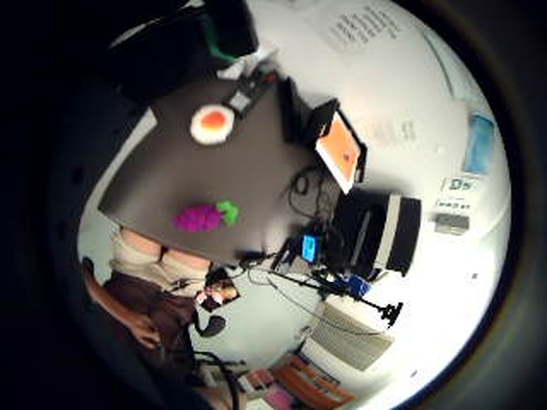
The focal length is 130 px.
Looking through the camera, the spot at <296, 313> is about 1.68 metres away.
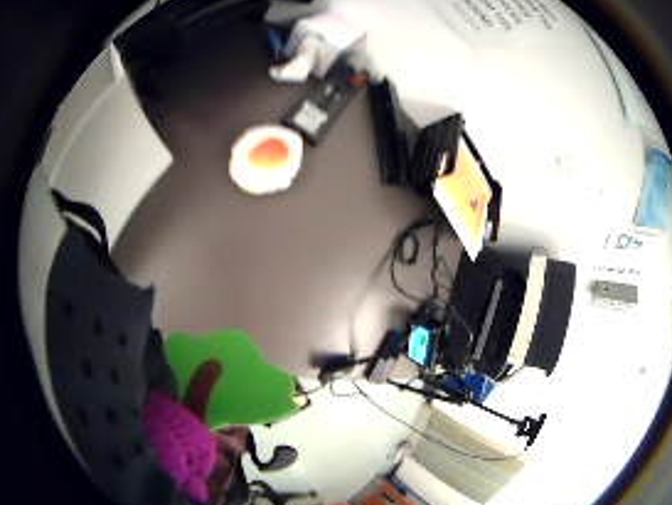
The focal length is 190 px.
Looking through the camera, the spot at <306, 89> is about 0.30 metres away.
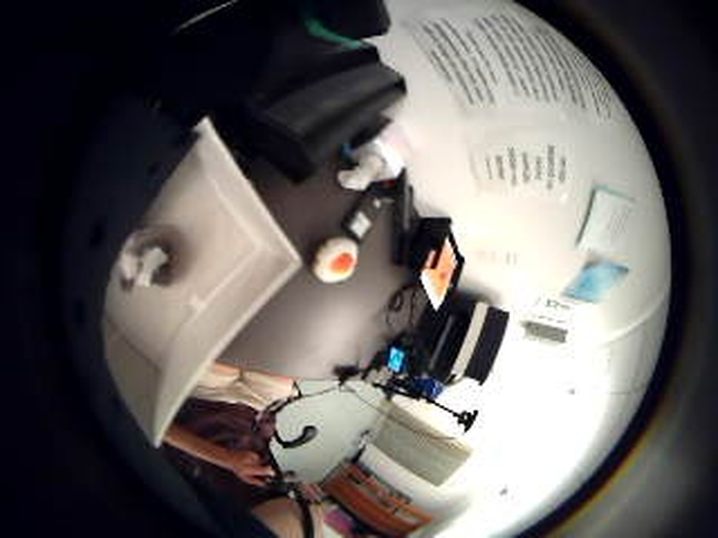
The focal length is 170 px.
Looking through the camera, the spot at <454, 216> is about 0.56 metres away.
